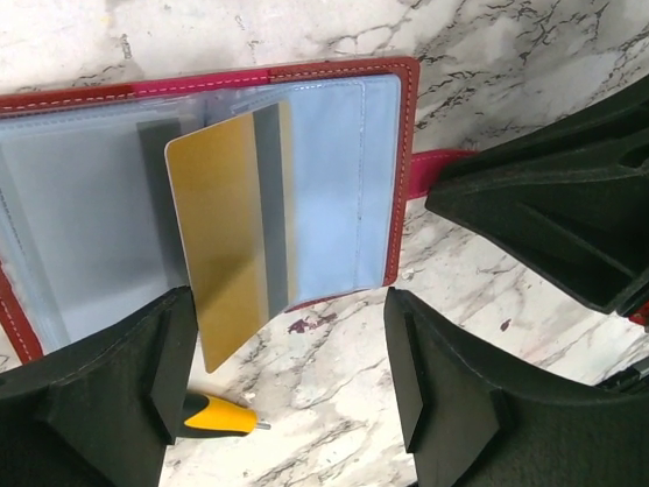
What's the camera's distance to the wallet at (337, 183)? 17.5 cm
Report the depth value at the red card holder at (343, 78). 15.9 cm
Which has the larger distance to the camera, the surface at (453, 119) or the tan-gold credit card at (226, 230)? the surface at (453, 119)
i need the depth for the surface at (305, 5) 14.7 cm
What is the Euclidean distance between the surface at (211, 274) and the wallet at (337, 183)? 6.0 cm
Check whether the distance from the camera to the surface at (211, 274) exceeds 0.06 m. yes
